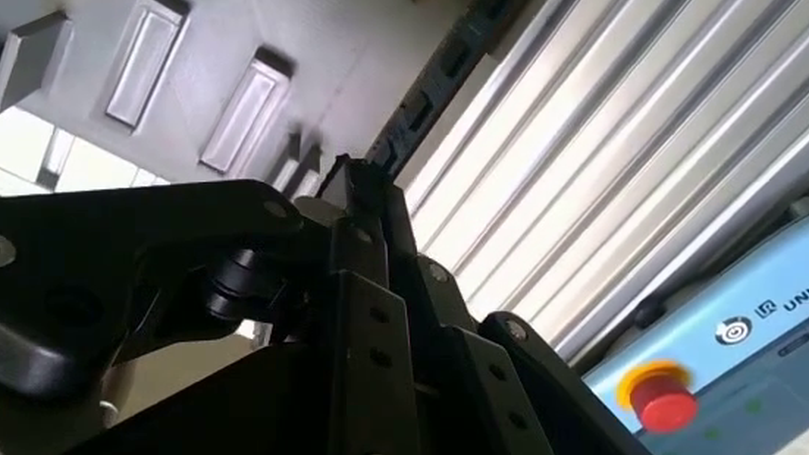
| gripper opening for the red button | 0.027 metres |
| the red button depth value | 0.286 metres |
